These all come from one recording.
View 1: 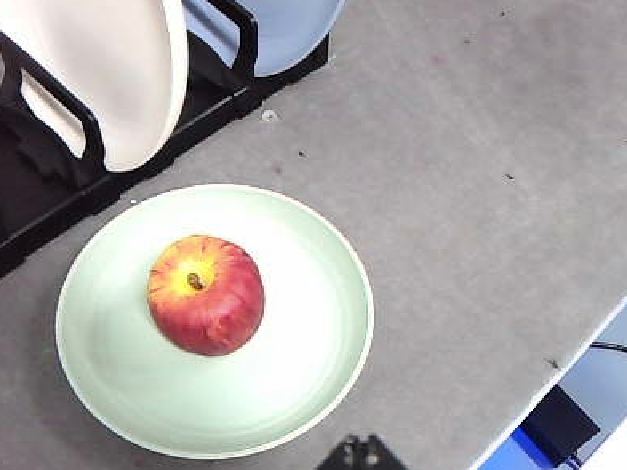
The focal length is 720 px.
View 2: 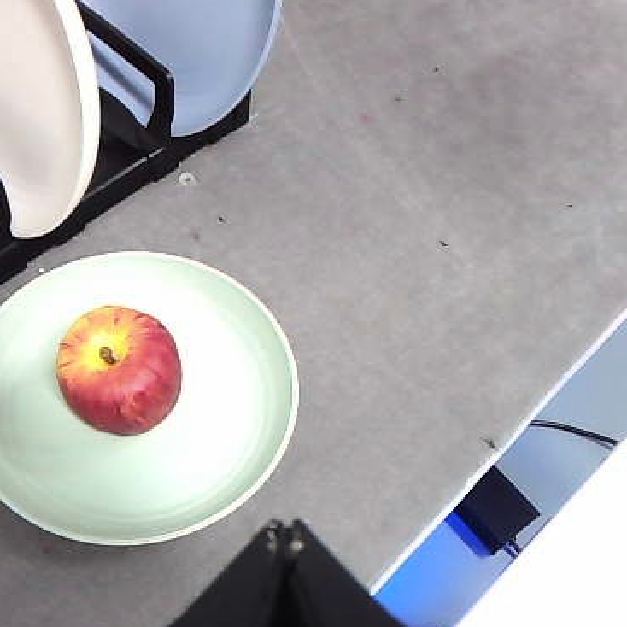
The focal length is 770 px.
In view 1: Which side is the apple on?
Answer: Left.
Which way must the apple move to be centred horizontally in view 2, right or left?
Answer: Right.
